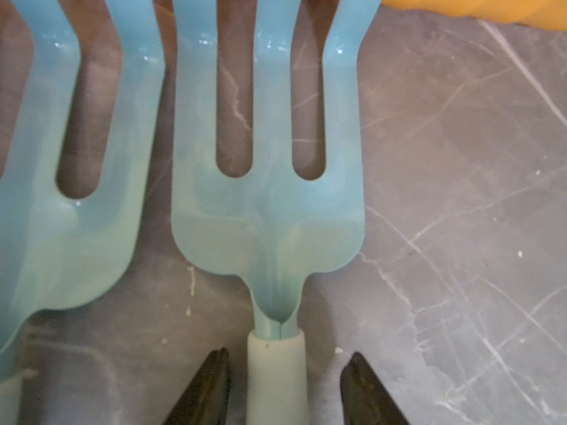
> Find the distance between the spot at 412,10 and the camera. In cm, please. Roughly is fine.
12
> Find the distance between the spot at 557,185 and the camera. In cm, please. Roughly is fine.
13
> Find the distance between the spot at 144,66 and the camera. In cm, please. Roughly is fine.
9
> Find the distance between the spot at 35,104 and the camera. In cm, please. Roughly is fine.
9
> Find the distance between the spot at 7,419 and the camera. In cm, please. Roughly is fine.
8
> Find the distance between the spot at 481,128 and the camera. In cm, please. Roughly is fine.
13
